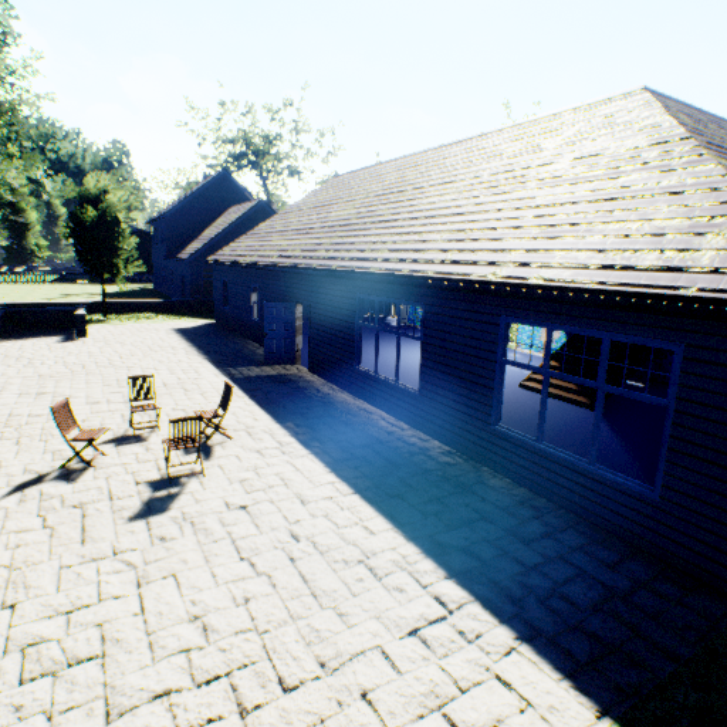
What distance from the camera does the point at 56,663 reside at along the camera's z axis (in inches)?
168

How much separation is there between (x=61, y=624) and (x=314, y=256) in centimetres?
1157

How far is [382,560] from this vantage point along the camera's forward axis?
589 centimetres

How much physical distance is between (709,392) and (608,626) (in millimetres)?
2886

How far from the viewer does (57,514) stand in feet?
21.6

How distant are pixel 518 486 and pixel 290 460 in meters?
4.11

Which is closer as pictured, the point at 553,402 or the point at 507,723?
the point at 507,723

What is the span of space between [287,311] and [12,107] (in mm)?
35967

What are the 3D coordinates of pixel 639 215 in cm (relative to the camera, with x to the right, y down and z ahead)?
(416, -225, 681)

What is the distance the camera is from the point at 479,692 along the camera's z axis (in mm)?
4174

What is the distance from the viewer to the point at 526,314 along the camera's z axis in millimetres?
7494

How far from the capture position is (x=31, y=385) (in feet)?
41.4

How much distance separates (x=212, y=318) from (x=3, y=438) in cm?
1838

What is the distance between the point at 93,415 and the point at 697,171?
41.4 ft

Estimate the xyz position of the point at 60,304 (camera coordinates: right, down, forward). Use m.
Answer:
(-17.60, -3.45, 26.05)

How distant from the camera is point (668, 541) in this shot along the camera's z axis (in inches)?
235

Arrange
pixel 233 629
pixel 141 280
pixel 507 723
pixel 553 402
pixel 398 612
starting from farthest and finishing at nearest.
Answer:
pixel 141 280 > pixel 553 402 > pixel 398 612 > pixel 233 629 > pixel 507 723

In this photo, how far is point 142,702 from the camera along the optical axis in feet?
13.0

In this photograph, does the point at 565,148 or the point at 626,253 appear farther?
the point at 565,148

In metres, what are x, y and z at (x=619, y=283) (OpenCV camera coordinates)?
(3.37, -1.06, 5.97)

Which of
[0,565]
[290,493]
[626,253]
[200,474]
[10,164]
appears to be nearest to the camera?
[0,565]

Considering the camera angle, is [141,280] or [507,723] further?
[141,280]

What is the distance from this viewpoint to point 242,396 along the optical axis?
1229 centimetres
